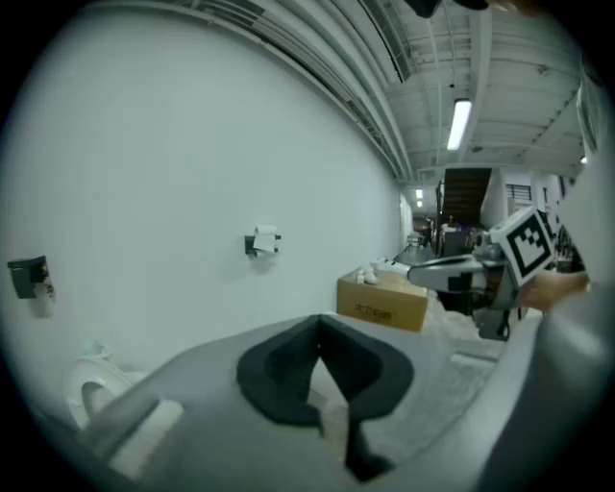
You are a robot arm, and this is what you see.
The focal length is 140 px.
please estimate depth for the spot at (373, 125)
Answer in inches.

I'd estimate 59.5 inches.

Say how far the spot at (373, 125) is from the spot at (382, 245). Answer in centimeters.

My estimate is 194.9 centimeters.

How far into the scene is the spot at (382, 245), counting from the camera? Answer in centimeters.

249.4 centimeters, roughly.

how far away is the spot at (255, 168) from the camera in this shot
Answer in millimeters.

Roughly 720 millimeters.

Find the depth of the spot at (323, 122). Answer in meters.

I'd say 1.085 meters.

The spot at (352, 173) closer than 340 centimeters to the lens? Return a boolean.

True

